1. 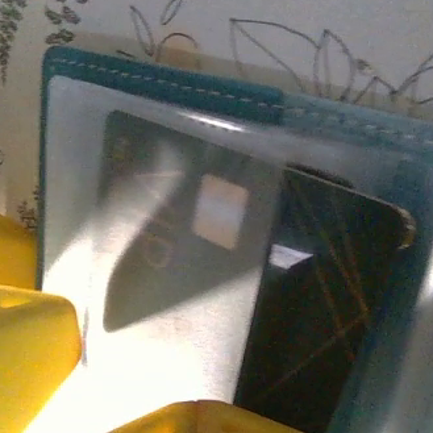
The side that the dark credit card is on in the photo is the right.
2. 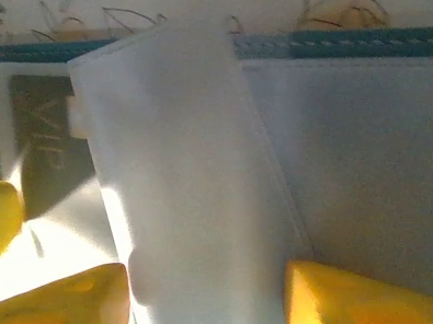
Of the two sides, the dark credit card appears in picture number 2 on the left.
